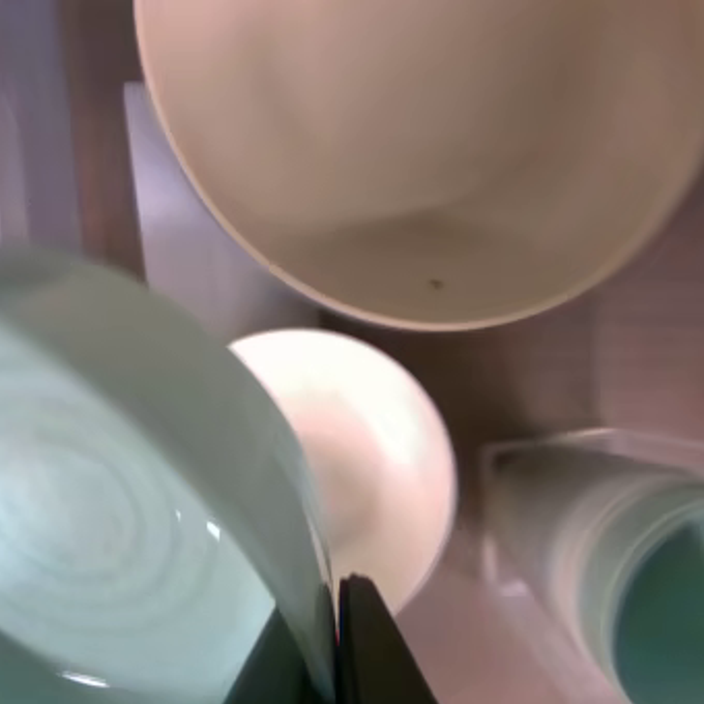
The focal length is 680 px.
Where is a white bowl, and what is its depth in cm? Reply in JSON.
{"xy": [444, 148], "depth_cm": 27.6}
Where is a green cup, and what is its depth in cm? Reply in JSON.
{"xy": [678, 572], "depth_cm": 26.6}
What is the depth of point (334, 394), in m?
0.266
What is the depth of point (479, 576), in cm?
32.7
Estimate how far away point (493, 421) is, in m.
0.319
